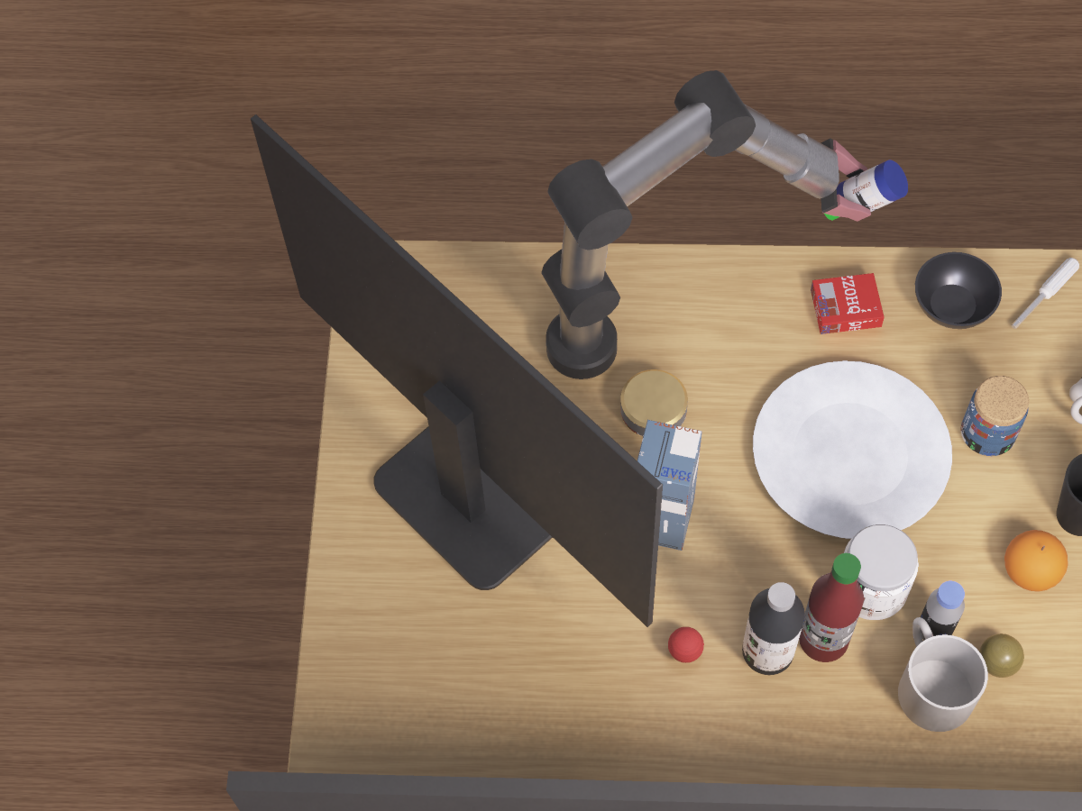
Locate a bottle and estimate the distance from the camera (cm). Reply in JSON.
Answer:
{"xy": [944, 608], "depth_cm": 212.4}

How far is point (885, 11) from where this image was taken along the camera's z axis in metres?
3.495

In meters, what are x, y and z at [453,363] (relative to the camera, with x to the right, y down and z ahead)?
(-0.094, -0.045, 1.993)

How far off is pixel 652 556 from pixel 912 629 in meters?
0.438

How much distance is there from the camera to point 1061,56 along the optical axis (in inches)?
135.26

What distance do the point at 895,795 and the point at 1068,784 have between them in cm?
38.4

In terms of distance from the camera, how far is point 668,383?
7.677 feet

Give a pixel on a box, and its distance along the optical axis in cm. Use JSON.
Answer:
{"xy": [847, 304], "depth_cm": 239.5}

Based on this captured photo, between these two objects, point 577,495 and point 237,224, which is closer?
point 577,495

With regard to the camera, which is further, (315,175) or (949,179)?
(949,179)

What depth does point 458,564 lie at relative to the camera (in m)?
2.261

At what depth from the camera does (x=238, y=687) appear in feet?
9.569

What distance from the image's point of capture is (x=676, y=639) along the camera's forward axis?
217.9 centimetres

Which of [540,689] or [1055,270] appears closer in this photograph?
[540,689]

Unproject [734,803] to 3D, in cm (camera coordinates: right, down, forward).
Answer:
(19.3, 39.8, 184.4)

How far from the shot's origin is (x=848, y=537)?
2254 mm

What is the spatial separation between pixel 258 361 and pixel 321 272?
1056 mm

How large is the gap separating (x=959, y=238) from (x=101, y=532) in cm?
156.5

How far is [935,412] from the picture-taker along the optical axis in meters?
2.329
